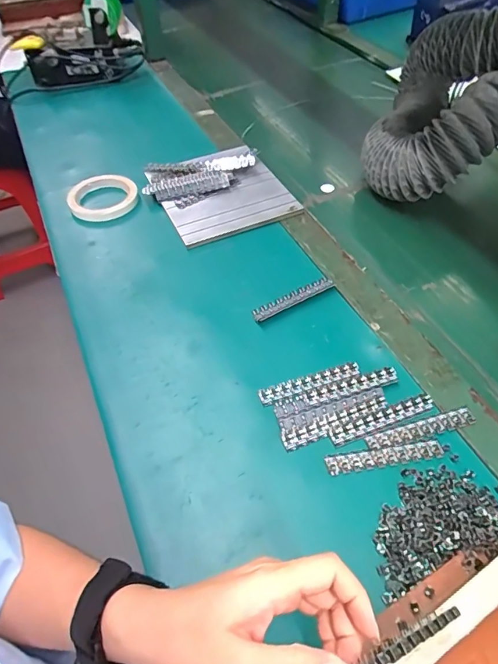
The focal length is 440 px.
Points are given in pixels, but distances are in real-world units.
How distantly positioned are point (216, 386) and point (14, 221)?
5.232ft

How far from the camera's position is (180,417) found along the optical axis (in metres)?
0.432

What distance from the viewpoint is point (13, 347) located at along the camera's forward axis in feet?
5.413

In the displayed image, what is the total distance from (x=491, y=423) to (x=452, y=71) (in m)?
0.506

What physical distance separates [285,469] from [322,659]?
0.623ft

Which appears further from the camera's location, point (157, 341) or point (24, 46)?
point (24, 46)

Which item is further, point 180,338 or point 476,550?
point 180,338

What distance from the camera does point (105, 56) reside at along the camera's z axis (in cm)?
89.5

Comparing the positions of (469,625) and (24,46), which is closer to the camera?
(469,625)

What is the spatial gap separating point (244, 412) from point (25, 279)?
4.786ft

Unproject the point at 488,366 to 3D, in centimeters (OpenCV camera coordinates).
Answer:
(25.7, 3.7, 46.9)

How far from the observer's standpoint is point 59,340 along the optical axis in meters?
1.640

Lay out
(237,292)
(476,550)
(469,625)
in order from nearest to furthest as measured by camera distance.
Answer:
(469,625) < (476,550) < (237,292)

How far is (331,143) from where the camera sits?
95.3cm

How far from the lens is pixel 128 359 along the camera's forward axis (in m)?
0.481

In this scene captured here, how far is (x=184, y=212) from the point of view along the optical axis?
63.4 centimetres

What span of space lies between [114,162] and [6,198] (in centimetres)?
97.4

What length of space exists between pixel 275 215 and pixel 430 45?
0.336m

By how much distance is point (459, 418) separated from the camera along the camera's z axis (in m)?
0.422

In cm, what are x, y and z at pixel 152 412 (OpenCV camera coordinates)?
(-9.6, 8.1, 43.4)

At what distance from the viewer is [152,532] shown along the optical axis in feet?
1.194

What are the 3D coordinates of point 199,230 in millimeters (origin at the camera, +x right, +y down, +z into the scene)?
(-68, -140, 607)

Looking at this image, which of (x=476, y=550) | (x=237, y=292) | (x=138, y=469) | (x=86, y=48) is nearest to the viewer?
(x=476, y=550)
